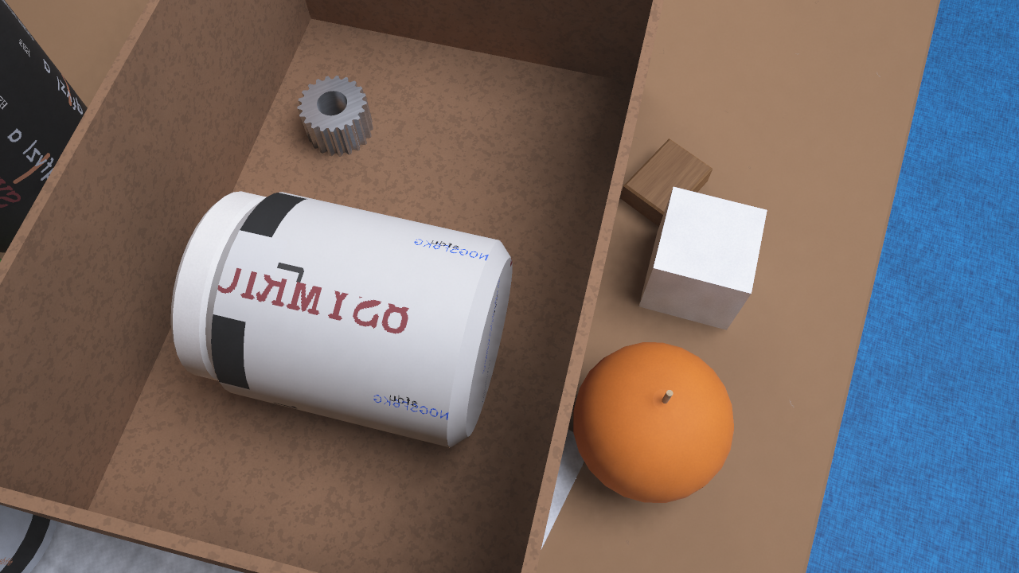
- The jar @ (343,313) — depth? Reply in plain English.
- Close to 11.9 inches.
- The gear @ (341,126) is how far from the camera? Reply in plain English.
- Depth: 16.2 inches.
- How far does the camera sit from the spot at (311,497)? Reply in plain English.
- 14.1 inches from the camera.
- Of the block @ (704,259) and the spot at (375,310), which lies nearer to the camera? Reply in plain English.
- The spot at (375,310).
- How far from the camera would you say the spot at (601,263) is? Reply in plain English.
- The spot at (601,263) sits about 10.8 inches away.
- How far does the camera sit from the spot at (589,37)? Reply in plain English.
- Its depth is about 16.9 inches.
